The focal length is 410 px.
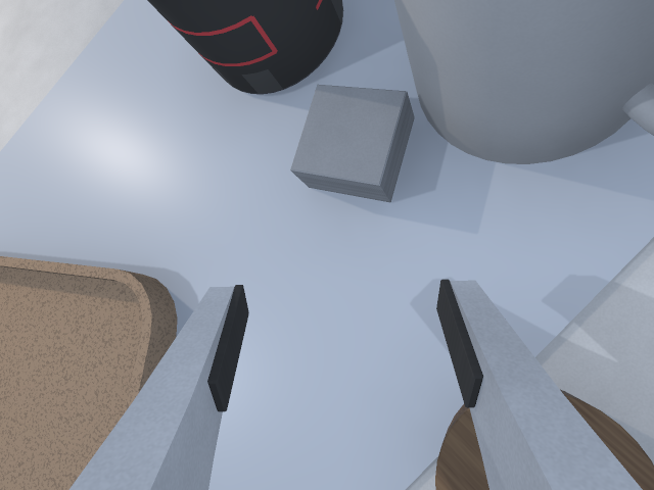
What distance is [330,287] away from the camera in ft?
0.584

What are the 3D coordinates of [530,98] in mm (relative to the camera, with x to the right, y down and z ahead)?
(59, -42, 119)

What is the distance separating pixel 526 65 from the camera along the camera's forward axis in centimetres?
10.6

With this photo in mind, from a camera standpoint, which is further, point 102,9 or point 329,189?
point 102,9

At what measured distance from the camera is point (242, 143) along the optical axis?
21.1 cm

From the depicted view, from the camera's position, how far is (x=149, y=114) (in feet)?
0.781

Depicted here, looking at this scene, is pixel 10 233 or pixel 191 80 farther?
pixel 10 233

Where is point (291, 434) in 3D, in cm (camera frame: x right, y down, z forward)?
(-1.4, 7.8, 17.0)

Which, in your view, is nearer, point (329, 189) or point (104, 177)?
point (329, 189)

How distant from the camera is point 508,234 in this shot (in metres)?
0.158

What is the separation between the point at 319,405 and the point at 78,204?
0.600ft

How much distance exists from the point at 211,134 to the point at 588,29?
0.573 ft

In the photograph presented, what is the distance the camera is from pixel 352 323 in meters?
0.171

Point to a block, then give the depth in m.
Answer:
(355, 141), 0.165 m

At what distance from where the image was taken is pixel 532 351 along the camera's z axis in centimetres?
14.7

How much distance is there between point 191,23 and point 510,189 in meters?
0.141

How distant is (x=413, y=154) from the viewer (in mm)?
178

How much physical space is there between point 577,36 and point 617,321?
98 millimetres
